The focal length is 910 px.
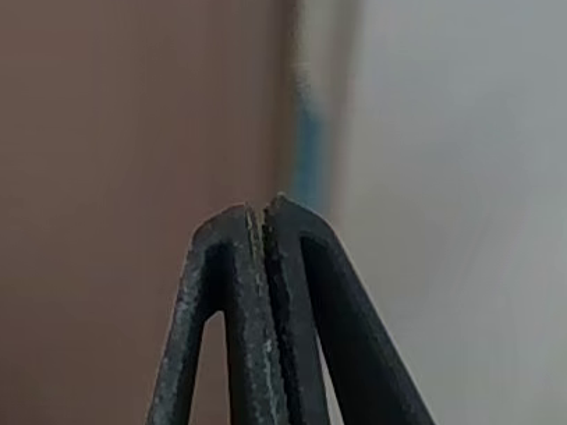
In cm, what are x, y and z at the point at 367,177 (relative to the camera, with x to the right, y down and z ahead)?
(5.0, -2.2, 58.8)

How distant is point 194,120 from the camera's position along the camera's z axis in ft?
2.302

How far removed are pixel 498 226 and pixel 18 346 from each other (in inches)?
17.85

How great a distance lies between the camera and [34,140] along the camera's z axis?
2.234ft

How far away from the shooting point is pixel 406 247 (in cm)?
64.3

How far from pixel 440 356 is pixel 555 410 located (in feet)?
0.558

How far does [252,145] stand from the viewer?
69.1 cm

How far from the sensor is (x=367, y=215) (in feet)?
2.008

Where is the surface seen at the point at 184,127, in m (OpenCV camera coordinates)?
(-0.079, -0.065, 0.705)

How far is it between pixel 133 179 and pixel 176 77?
0.332 feet

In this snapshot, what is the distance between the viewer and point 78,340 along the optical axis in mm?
846

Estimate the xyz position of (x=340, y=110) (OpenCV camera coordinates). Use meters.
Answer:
(0.031, -0.060, 0.553)

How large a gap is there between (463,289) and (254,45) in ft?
0.772

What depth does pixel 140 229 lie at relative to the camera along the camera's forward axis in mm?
766

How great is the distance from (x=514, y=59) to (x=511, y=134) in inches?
2.29

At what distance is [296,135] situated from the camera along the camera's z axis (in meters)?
0.614

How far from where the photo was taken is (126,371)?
89.4 cm
